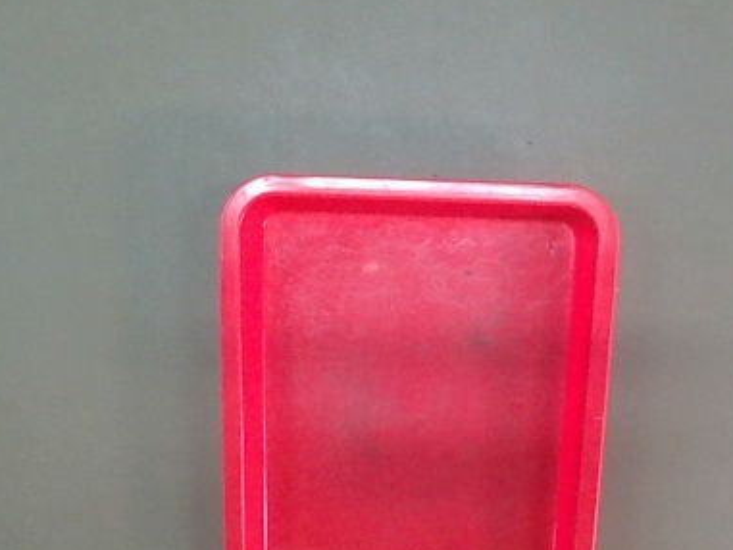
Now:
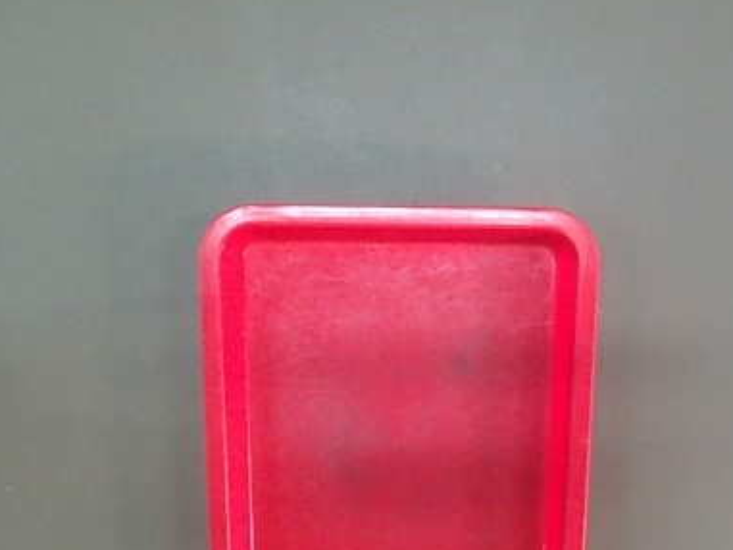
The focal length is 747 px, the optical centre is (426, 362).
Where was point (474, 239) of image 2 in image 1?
[494, 215]
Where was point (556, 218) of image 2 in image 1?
[577, 195]
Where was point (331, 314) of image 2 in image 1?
[349, 287]
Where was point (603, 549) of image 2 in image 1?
[613, 527]
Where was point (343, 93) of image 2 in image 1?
[366, 64]
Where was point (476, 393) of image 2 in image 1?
[491, 369]
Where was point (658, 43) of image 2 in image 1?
[684, 21]
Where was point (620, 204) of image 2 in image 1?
[641, 183]
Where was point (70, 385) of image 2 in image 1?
[86, 353]
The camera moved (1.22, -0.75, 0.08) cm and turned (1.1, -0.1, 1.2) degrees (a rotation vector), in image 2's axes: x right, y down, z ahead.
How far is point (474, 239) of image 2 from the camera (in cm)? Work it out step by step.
Match in image 1: (494, 215)
Lens distortion: small
With the camera's turn undone = (494, 215) rotated by (-1.1, 0.1, -1.2) degrees = (492, 228)
Shift in x = 492 - 474 = 18 px
Pixels from centre = 492 - 426 = 66 px
Depth = (focal length · move right - pixels from centre · move ahead) / shift = (747 · 1.22 - 66 · 0.08) / 18 = (911.34 - 5.28) / 18 = 906.06 / 18 = 50.3 cm
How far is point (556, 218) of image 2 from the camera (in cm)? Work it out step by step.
Match in image 1: (577, 195)
Lens distortion: small
With the camera's turn undone = (577, 195) rotated by (-1.1, 0.1, -1.2) degrees = (574, 207)
Shift in x = 574 - 556 = 18 px
Pixels from centre = 574 - 426 = 148 px
Depth = (focal length · move right - pixels from centre · move ahead) / shift = (747 · 1.22 - 148 · 0.08) / 18 = (911.34 - 11.84) / 18 = 899.5 / 18 = 50.0 cm
